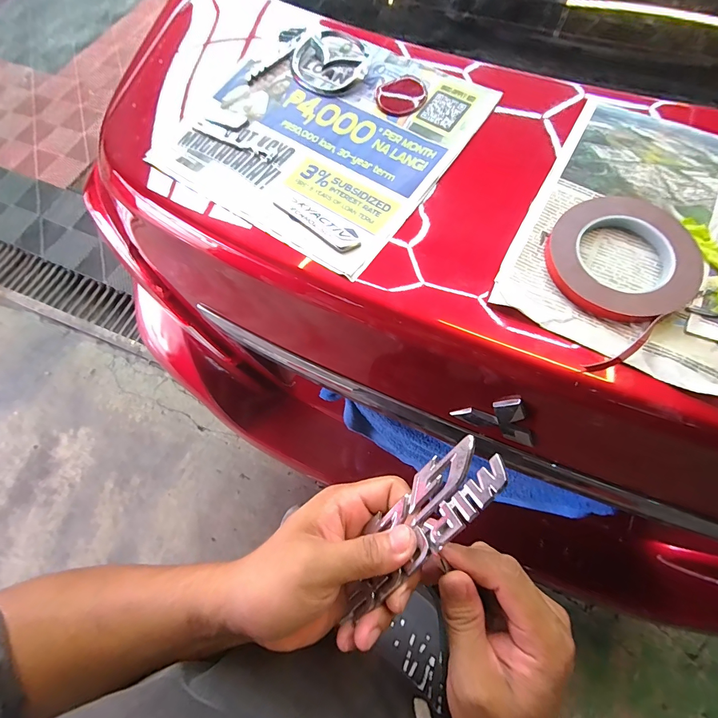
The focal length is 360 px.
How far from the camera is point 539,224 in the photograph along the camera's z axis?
353 millimetres

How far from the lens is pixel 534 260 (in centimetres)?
33.8

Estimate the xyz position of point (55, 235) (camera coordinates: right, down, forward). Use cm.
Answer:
(-170.7, -69.7, 204.2)

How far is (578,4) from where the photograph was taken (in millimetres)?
410

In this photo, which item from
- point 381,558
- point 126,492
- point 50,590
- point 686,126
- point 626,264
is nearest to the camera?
point 381,558

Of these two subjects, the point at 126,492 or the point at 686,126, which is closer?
the point at 686,126

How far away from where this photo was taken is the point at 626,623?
1159mm

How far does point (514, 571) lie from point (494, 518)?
0.565 meters

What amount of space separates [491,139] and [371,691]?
502mm

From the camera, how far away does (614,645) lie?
3.791ft

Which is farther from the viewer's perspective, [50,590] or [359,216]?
[359,216]

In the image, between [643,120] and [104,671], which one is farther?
[643,120]

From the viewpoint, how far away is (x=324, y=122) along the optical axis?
0.424 m

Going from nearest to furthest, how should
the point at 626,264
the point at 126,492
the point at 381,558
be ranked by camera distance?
the point at 381,558
the point at 626,264
the point at 126,492

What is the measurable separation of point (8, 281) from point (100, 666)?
262.7 cm

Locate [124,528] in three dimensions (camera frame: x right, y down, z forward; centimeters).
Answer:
(-87.6, 63.3, 135.5)

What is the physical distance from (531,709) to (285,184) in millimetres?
466

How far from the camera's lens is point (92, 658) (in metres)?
0.244

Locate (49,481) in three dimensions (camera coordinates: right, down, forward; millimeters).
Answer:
(-1233, 486, 1445)

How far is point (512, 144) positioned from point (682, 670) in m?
1.615

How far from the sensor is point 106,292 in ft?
6.046

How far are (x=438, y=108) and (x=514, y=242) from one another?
0.637 feet

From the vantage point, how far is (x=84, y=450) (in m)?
1.470
